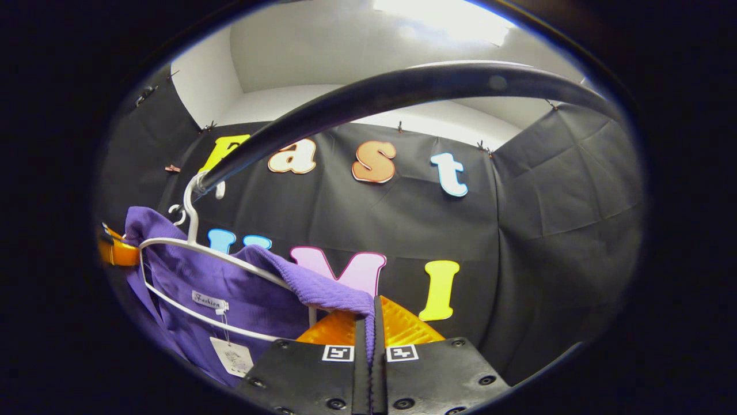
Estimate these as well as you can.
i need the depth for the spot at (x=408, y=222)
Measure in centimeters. The spot at (x=408, y=222) is at a depth of 72.9 cm.
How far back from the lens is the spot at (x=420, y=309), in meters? The distance between the lens and the spot at (x=420, y=309) is 0.597 m.
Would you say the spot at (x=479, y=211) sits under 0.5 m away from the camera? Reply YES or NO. NO
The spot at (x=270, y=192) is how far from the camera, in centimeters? The z-distance from the camera to the spot at (x=270, y=192) is 69.1 cm.
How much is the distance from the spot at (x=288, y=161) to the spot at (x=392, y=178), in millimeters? The spot at (x=288, y=161) and the spot at (x=392, y=178) are 482 mm apart.
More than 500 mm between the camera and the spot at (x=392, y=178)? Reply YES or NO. YES
